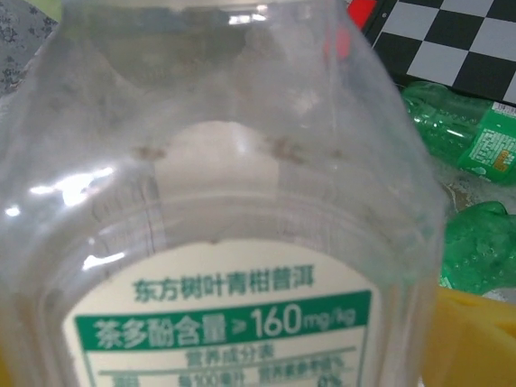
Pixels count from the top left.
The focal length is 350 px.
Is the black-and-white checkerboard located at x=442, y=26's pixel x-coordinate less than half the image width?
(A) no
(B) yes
(A) no
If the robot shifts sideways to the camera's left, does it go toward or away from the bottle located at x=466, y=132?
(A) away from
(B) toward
(A) away from
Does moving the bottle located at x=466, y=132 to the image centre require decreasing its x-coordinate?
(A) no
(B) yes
(B) yes
